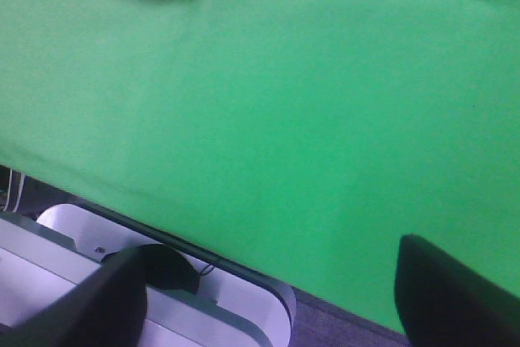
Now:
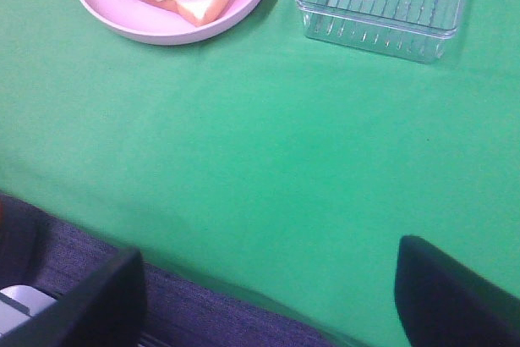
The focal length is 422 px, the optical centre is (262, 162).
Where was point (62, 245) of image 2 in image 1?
hidden
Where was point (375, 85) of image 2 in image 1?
[411, 33]
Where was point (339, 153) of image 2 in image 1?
[364, 127]
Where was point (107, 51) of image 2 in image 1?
[85, 3]
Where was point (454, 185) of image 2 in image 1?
[500, 163]
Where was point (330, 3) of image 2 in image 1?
out of view
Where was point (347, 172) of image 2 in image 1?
[373, 150]
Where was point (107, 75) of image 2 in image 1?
[90, 37]
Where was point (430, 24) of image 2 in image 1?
out of view
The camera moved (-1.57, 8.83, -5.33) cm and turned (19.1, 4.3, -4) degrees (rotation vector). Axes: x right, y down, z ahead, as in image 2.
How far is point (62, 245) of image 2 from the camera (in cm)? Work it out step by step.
In image 1: hidden, so can't triangulate
Depth by eye ≈ 124.4 cm
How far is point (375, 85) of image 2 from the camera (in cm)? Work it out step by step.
In image 1: (411, 33)
Lens distortion: small
Without the rotation = (411, 33) rotated by (-19.1, -4.3, 4) degrees = (374, 188)
Parallax in y = 188 - 85 = 103 px
Pixels from centre = 188 - 162 = 26 px
Depth = (focal length * move down - pixels from centre * move ahead) / parallax = (422 * 8.83 - 26 * (-5.33)) / 103 = (3726.26 - (-138.58)) / 103 = 3864.84 / 103 = 37.5 cm
